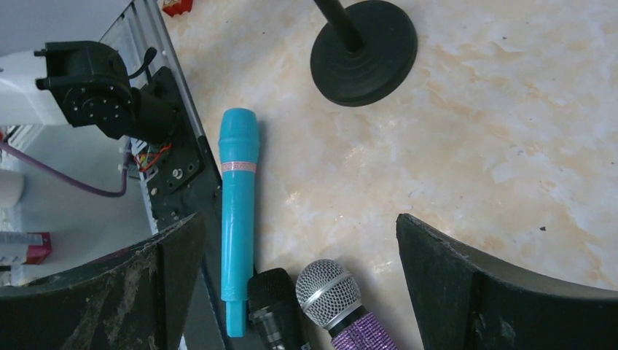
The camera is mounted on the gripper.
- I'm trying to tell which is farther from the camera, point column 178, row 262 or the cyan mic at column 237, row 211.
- The cyan mic at column 237, row 211
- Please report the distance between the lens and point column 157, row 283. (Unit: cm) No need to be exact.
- ~10 cm
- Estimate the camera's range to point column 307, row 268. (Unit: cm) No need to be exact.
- ~26 cm
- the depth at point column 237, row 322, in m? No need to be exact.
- ~0.31 m
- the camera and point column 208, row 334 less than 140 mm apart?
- No
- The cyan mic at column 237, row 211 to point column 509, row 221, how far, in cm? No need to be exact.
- ~24 cm
